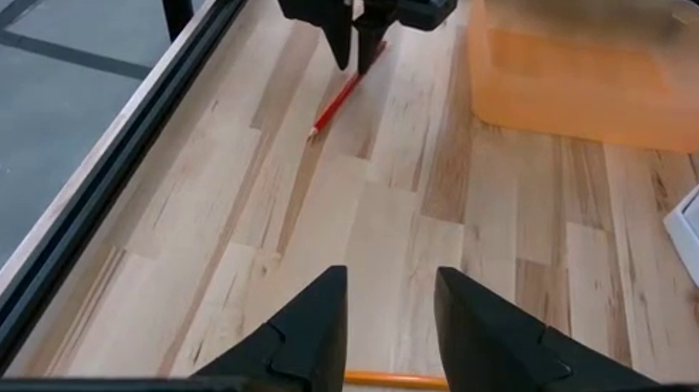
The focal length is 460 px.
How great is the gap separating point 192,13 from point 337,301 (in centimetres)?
54.8

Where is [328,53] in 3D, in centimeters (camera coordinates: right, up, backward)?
(-2.2, 15.2, -49.7)

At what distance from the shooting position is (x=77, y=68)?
168.1 cm

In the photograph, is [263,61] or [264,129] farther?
[263,61]

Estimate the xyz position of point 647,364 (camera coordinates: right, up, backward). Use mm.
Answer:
(218, -123, -327)

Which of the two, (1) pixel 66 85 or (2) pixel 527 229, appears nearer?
(2) pixel 527 229

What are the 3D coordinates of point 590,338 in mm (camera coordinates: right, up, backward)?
(179, -106, -334)

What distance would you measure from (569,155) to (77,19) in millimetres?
2020

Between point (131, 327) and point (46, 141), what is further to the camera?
point (46, 141)

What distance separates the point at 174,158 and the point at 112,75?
151.3 cm

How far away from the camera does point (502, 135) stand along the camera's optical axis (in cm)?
45.2

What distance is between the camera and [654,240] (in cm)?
39.5

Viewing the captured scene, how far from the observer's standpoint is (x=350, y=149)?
1.377ft

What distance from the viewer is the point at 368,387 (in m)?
0.30

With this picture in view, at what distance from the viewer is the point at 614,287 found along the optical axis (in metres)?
0.36

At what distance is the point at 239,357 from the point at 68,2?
91.26 inches

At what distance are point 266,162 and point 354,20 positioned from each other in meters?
0.15

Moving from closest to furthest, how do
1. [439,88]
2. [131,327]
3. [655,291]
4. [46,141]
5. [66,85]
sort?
[131,327]
[655,291]
[439,88]
[46,141]
[66,85]

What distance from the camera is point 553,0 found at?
0.53 meters

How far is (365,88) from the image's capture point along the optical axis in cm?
47.1

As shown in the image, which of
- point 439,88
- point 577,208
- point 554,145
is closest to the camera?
point 577,208

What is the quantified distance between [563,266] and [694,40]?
1.097ft

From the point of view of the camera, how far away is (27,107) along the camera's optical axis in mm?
1547
